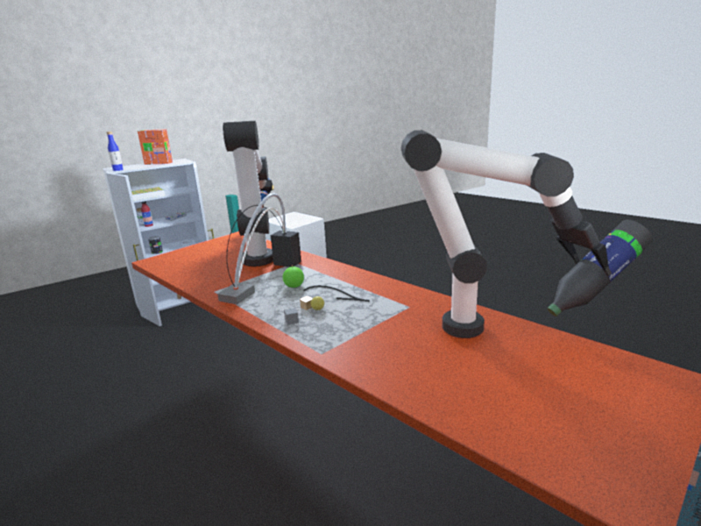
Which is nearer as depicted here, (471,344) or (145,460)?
(471,344)

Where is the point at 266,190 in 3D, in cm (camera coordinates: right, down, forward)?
(-39.5, -34.2, 211.4)

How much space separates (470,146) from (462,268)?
295mm

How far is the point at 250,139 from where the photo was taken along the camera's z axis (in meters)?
1.568

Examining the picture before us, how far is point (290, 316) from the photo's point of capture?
1.291m

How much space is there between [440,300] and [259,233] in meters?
0.752

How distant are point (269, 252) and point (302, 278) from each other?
32.3cm

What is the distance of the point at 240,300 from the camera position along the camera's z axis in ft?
4.760

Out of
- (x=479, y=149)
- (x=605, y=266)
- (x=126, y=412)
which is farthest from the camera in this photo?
(x=126, y=412)

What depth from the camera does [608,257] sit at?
112.8cm

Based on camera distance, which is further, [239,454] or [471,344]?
[239,454]

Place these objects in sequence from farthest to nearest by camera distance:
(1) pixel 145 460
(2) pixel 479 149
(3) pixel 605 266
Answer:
(1) pixel 145 460 → (3) pixel 605 266 → (2) pixel 479 149

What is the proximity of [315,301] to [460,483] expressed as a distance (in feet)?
2.985

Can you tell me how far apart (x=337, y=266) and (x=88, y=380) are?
1611 millimetres

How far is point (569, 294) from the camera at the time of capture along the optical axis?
3.715 ft

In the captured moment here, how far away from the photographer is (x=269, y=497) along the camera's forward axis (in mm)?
1628

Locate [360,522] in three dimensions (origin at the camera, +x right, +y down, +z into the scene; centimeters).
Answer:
(3.4, 87.9, 151.5)

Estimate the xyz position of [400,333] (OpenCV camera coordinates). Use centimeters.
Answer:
(13.8, 19.3, 122.3)

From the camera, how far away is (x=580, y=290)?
111.9cm

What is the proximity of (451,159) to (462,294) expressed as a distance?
0.353 meters

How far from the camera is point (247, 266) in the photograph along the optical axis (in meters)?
1.752

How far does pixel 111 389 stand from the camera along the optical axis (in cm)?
228.3
